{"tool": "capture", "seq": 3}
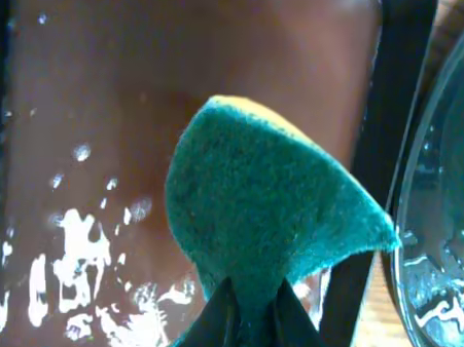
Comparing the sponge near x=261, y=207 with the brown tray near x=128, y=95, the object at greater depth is the brown tray.
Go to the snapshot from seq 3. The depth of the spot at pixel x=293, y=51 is 0.177 metres.
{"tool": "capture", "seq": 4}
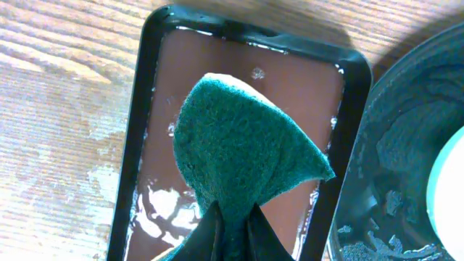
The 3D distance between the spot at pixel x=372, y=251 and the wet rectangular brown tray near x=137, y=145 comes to 0.273 metres.
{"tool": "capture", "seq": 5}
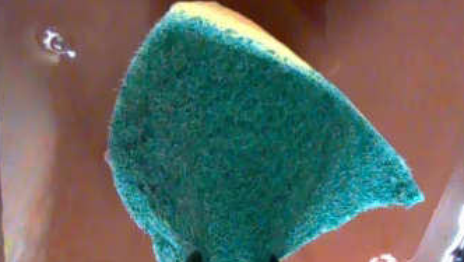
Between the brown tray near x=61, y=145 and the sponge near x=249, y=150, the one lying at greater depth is the brown tray.
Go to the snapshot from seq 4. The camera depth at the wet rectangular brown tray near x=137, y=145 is 0.212 metres.
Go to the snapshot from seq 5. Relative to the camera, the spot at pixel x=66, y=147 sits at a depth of 0.153 metres.
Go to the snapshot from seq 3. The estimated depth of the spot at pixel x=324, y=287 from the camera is 0.206 metres.
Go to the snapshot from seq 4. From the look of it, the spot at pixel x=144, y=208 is 0.228 metres from the camera.
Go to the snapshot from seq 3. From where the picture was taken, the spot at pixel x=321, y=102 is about 0.186 metres away.
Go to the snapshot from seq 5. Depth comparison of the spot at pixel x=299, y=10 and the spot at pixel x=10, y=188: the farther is the spot at pixel x=10, y=188.
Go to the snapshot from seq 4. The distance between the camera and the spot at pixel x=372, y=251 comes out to 0.258 metres.
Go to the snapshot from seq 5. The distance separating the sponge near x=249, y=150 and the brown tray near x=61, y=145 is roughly 0.089 metres.
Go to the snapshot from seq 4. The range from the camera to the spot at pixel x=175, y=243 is 0.237 metres.
